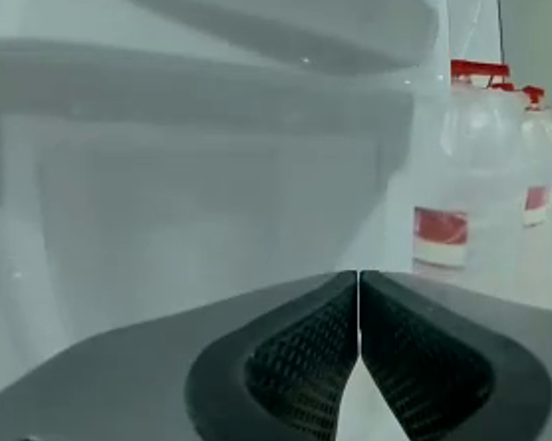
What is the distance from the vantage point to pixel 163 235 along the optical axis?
179mm

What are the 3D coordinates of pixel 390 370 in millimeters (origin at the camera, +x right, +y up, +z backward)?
(36, -54, -100)

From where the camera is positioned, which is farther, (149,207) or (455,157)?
(455,157)

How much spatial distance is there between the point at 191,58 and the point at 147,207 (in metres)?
0.090

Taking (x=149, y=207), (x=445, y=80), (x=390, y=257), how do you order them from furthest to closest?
(x=390, y=257), (x=445, y=80), (x=149, y=207)

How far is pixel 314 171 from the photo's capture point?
0.216m

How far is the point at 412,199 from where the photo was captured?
0.268 meters

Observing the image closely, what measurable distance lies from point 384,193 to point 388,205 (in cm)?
1.3

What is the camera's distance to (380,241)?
26.5 centimetres

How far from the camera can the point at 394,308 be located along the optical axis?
0.300ft

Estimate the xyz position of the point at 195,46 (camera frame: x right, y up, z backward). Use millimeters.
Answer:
(-34, 63, -103)

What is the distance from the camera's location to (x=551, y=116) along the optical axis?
2.182ft

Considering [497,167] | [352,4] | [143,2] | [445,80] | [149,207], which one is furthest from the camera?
[497,167]

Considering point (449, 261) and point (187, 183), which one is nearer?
point (187, 183)

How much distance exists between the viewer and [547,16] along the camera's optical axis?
2.209 feet

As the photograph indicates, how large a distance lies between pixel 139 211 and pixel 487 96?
0.506 meters

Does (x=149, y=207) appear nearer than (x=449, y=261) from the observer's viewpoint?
Yes

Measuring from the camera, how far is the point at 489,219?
1.387ft

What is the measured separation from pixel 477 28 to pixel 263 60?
142.1cm

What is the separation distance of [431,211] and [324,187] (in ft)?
1.081

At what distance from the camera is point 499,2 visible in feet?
2.680

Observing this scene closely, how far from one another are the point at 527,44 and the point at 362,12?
130.0cm

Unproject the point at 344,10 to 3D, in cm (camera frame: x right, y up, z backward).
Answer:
(2.8, 9.6, -11.3)
